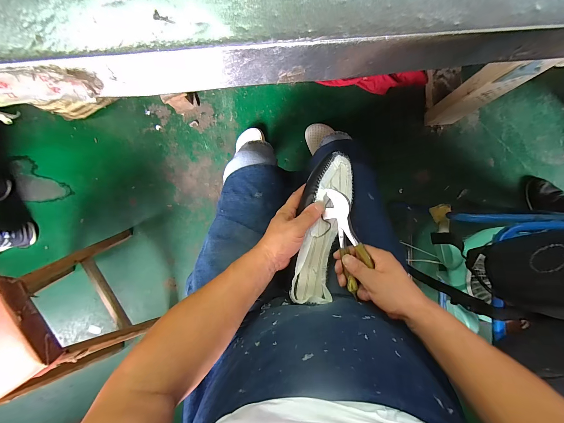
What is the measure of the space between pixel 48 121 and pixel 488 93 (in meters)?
1.615

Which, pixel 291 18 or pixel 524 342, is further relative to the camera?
pixel 524 342

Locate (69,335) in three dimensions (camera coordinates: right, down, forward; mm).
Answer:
(-900, 525, 1055)

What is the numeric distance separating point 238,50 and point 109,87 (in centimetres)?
18.3

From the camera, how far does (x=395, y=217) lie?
85.7cm

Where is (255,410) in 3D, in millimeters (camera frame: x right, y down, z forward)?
(-23, 173, 216)

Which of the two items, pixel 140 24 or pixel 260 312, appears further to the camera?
pixel 260 312

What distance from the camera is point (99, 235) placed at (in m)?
1.020

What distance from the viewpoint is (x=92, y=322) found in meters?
1.026

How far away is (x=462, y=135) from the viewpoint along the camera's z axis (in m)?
0.918

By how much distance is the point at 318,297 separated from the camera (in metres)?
0.400

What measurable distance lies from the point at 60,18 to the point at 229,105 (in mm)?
718

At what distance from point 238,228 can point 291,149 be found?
0.619 metres

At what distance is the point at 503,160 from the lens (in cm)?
92.1

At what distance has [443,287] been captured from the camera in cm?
62.8

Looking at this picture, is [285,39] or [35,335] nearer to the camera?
[285,39]

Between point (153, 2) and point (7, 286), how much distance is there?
2.063 ft

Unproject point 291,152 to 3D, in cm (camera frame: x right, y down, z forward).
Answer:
(3.7, -23.3, 98.1)

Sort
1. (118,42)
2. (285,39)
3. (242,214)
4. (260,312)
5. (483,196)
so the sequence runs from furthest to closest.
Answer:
1. (483,196)
2. (242,214)
3. (260,312)
4. (118,42)
5. (285,39)

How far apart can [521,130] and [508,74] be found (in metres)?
0.503

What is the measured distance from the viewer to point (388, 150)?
3.164 feet

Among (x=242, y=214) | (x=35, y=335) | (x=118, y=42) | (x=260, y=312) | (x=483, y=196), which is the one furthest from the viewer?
(x=483, y=196)

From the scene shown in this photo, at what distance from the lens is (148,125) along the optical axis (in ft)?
3.415
